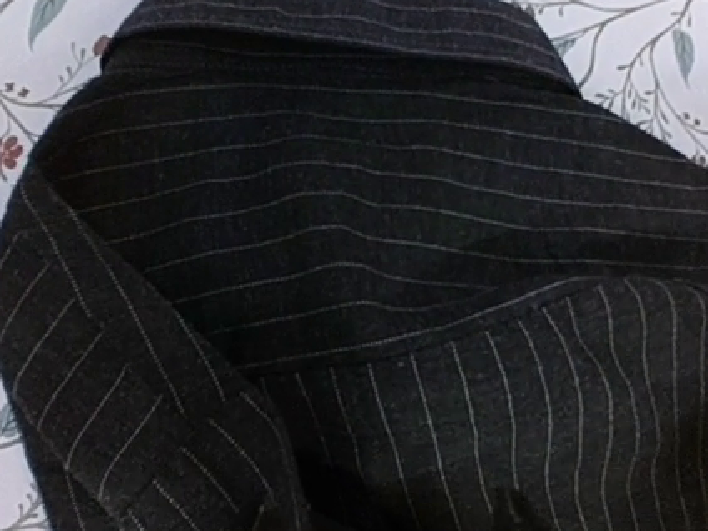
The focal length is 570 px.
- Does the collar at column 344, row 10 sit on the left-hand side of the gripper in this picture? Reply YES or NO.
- YES
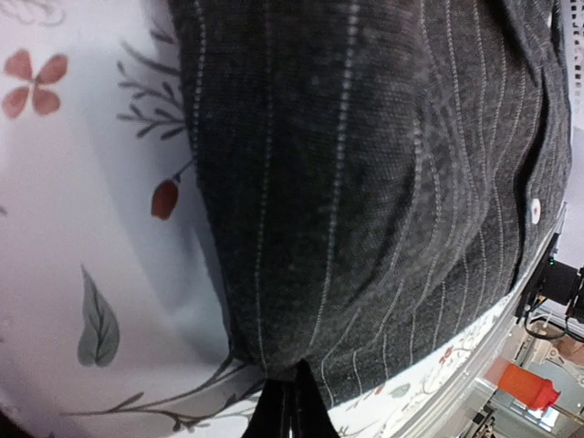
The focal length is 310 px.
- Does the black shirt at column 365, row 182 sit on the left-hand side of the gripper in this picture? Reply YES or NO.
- NO
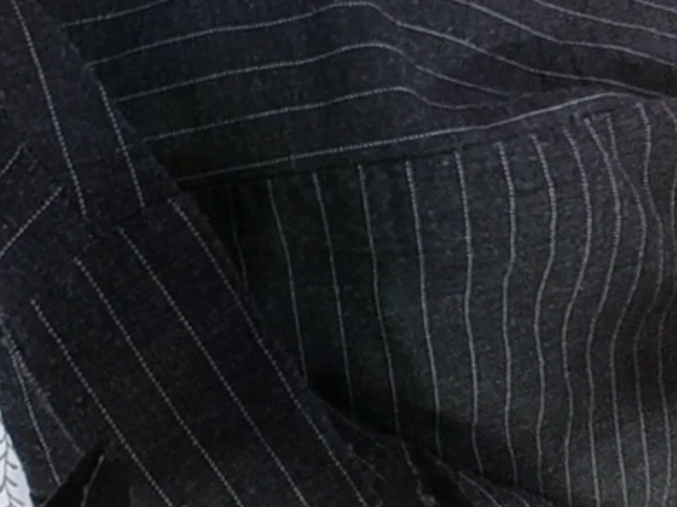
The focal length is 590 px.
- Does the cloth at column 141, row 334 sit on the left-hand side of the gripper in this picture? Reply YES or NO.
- YES
